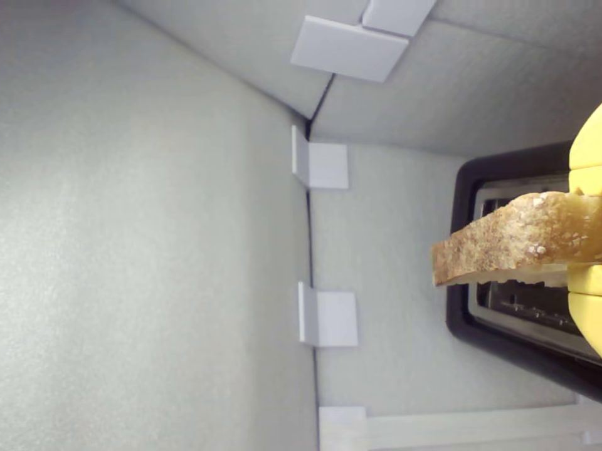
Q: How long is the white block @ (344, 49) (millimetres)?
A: 128 millimetres
